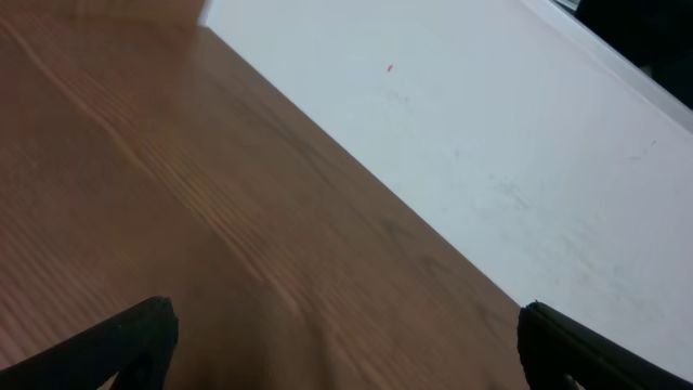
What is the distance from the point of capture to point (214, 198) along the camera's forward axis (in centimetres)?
40.4

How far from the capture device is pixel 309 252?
1.410 ft

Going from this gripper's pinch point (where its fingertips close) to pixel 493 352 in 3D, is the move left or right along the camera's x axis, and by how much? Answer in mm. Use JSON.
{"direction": "right", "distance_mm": 206}

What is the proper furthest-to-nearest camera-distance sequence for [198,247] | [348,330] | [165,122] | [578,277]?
[578,277], [165,122], [348,330], [198,247]

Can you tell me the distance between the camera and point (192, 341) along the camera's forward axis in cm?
28.5

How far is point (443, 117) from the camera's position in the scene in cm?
57.3

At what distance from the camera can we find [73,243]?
28.5 centimetres

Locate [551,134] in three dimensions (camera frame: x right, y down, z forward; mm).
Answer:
(301, -90, 518)

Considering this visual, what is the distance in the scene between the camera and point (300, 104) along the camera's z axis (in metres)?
0.68

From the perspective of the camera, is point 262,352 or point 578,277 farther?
point 578,277

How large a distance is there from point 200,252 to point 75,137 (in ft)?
0.58

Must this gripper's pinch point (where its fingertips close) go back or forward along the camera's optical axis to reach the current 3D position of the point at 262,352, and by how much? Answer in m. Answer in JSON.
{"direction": "forward", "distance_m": 0.217}

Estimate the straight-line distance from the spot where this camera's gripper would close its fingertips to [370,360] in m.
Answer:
0.31

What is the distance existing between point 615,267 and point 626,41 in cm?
33.2

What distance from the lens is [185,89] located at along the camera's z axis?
1.689ft

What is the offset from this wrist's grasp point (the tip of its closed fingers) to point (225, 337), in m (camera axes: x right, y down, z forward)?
(-0.106, 0.089, 0.208)

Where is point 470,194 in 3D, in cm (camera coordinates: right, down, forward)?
(20.7, -0.2, 59.8)

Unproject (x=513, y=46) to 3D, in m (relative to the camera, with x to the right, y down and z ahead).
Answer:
(0.237, -0.214, 0.501)

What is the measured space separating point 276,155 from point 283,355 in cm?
29.8

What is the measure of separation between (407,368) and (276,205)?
0.25 metres

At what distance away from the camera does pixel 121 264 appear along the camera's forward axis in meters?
0.29

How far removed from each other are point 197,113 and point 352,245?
28.5 centimetres

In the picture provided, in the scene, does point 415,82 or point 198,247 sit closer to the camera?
point 198,247

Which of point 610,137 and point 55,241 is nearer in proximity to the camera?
point 55,241

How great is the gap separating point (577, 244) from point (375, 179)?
1.139 feet

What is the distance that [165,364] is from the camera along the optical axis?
0.09 meters

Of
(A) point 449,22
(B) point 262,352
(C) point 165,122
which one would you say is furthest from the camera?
(A) point 449,22
